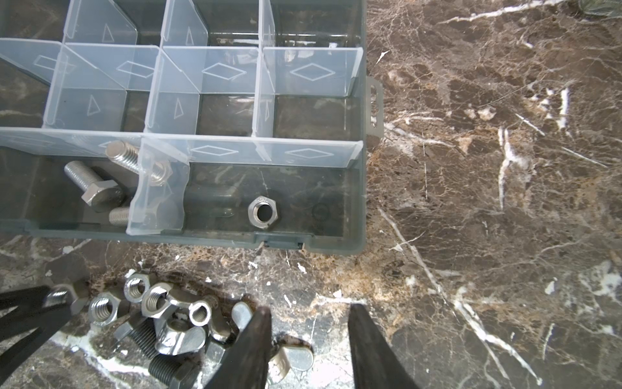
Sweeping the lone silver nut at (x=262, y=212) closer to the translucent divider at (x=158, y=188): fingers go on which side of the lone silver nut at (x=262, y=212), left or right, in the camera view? Right.
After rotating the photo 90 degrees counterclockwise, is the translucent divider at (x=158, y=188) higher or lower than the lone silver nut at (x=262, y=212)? Lower.
